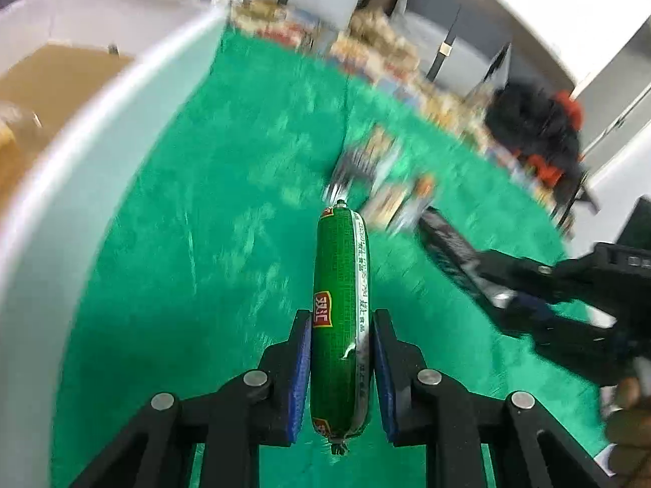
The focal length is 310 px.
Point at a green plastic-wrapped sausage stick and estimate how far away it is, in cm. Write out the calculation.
Pixel: (342, 290)
Opposite edges: (312, 317), (369, 318)
Apparent span = sqrt((369 - 312)^2 + (318 - 317)^2) = 57 px
True span: about 2.1 cm
Depth = focal length * true span / apparent span = 310 * 2.1 / 57 = 11.4 cm
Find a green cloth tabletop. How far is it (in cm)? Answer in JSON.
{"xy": [216, 247], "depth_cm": 24.1}
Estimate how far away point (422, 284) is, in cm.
33.5
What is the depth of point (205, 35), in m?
0.26
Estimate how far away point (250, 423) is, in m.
0.06
